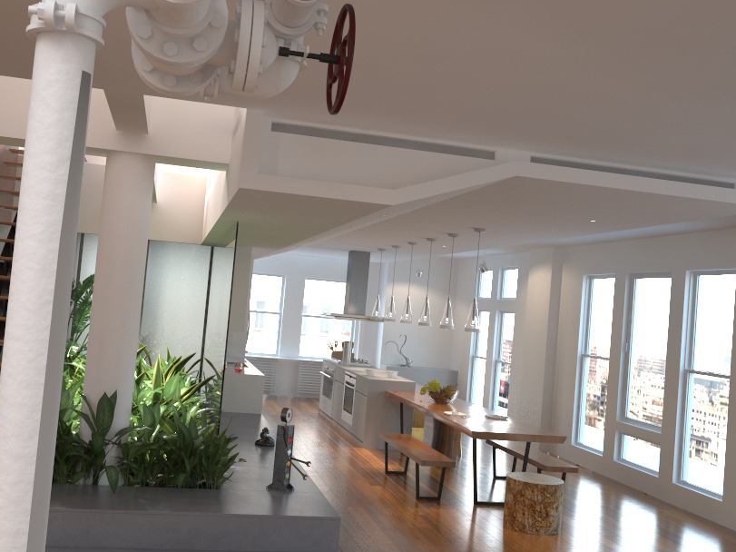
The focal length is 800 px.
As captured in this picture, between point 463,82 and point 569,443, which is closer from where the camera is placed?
point 463,82

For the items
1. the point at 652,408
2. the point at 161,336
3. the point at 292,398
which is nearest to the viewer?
the point at 652,408

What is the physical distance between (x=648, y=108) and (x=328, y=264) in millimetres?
11031

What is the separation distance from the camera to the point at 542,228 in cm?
729

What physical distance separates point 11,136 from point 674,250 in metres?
6.44

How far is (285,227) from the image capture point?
6.48 metres

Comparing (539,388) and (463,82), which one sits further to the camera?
(539,388)

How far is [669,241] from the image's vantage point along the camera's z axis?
8.55 meters

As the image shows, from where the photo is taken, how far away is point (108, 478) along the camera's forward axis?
498 centimetres

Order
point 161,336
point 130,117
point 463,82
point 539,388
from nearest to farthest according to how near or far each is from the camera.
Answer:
point 463,82 → point 130,117 → point 161,336 → point 539,388

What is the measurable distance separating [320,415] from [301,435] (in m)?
2.03

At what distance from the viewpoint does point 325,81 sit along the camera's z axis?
147 inches

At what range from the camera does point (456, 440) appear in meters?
9.74

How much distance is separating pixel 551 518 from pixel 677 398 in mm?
2476

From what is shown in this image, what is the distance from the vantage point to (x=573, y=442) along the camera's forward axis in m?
10.2

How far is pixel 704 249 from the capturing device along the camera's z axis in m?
7.99

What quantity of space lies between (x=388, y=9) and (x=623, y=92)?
1299mm

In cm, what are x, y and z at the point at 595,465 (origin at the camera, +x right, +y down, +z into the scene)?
(267, 222, 955)

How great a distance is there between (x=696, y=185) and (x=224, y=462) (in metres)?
3.54

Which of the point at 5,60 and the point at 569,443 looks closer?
the point at 5,60

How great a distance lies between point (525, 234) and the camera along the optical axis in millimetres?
7927

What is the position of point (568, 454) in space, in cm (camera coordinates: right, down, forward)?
(251, 223, 1019)

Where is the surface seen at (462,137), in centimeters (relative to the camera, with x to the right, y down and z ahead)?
(55, -81, 470)
